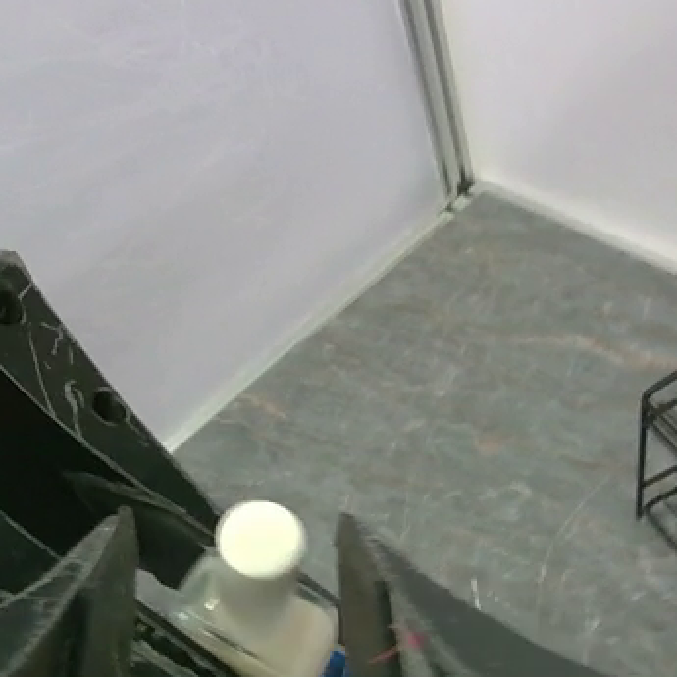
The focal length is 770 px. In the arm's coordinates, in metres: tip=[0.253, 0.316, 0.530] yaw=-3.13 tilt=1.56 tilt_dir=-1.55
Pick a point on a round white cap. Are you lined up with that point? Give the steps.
Round white cap: at (261, 540)
Spot straight below the gripper: (237, 532)
Gap right in the picture: about 0.006 m
Gap up in the picture: about -0.005 m
Picture right, in the arm's axes = (cos(yaw), sin(yaw)) = (cos(-3.13), sin(-3.13)) = (-1.000, -0.012)
Picture up, in the arm's axes = (-sin(yaw), cos(yaw)) = (0.012, -1.000)
Move = gap right * picture right + gap up * picture up = 0.006 * (-1.000, -0.012) + (-0.005) * (0.012, -1.000) = (-0.006, 0.005) m
New position = tip + move = (0.253, 0.316) + (-0.006, 0.005) = (0.247, 0.321) m
Distance to move = sqrt((-0.006)^2 + 0.005^2) = 0.008 m
Lined up (within 0.02 m)? 0.008 < 0.02, so yes
